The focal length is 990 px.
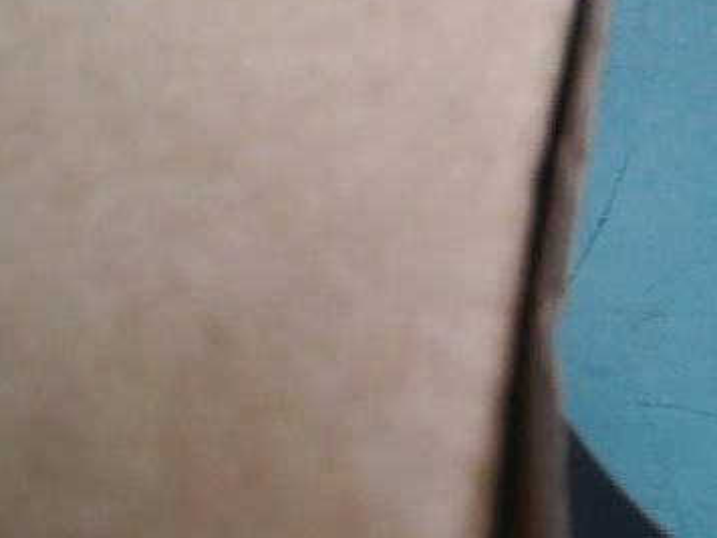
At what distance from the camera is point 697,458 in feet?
0.773

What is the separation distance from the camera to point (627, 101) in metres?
0.241

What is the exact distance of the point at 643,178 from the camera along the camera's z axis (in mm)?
240

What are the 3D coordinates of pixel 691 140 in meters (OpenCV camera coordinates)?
(0.083, -0.032, 0.240)

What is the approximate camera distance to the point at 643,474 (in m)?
0.236

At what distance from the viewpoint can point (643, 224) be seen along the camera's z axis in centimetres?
23.9

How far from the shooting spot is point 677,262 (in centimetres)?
23.9

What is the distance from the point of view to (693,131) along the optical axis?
0.240 metres

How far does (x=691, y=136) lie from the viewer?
0.788ft

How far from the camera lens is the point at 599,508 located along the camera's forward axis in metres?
0.083

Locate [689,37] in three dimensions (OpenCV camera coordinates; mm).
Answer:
(83, -58, 241)
